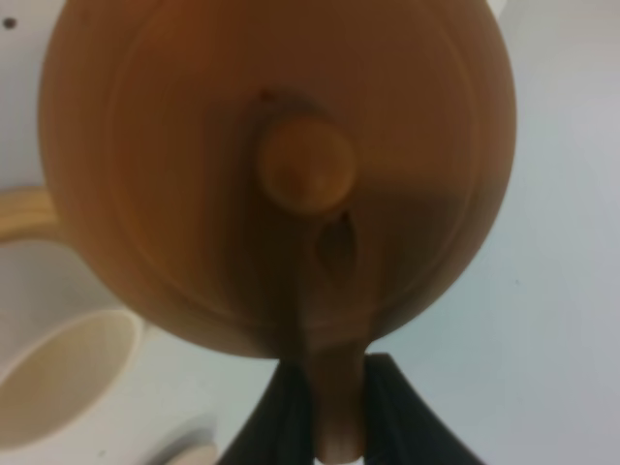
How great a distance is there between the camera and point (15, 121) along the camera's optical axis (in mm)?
177

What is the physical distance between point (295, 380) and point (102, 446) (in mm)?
261

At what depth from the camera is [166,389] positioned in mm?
350

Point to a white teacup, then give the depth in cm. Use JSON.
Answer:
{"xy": [57, 384], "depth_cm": 19.9}

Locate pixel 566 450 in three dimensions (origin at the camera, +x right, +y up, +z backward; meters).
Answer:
(0.236, -0.196, -0.539)

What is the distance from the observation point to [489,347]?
531mm

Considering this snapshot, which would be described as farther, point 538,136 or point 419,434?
point 538,136

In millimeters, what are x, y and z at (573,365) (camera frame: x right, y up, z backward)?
(229, -112, -510)

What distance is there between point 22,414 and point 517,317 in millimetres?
422

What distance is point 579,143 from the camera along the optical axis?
437mm

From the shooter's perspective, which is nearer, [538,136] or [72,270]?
[72,270]

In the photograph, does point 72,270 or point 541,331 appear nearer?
point 72,270

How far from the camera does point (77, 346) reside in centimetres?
20.3

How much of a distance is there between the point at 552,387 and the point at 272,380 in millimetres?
486

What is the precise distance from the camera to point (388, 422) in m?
0.088

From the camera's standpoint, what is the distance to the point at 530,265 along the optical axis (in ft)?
1.605

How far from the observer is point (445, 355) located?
556mm

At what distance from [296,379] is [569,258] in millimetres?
429

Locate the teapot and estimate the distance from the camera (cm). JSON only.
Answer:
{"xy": [194, 145], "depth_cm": 13.5}
